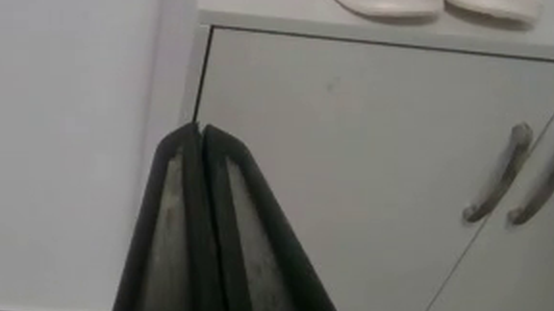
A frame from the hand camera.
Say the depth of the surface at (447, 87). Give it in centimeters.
around 37.3 centimeters
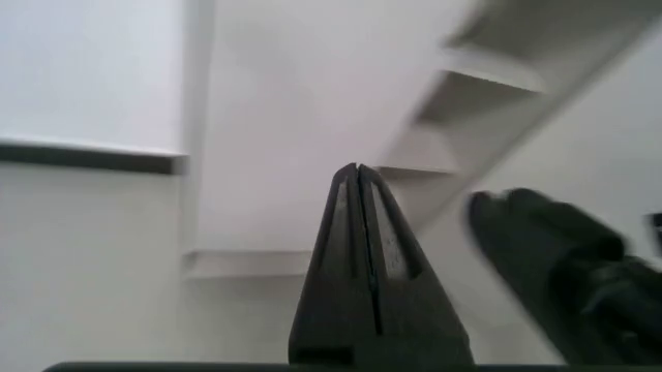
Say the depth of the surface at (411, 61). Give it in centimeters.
around 25.8 centimeters
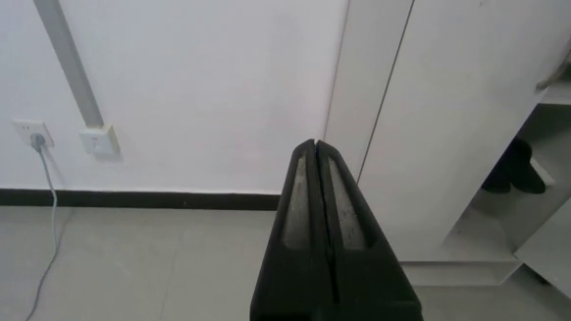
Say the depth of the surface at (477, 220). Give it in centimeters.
around 72.6 centimeters
